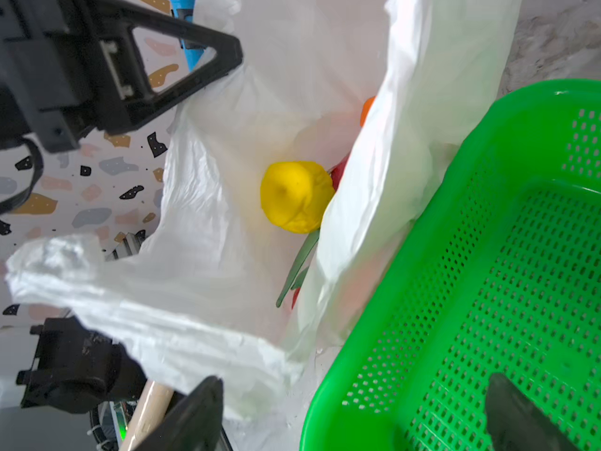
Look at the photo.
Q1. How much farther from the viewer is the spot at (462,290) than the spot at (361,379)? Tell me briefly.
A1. Roughly 1.7 in.

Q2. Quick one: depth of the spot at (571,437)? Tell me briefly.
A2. Somewhere near 8.4 in.

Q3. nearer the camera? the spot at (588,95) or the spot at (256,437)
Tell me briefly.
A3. The spot at (588,95).

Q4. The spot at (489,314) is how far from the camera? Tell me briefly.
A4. Depth: 10.8 in.

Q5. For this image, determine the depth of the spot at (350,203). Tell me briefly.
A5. 6.6 in, roughly.

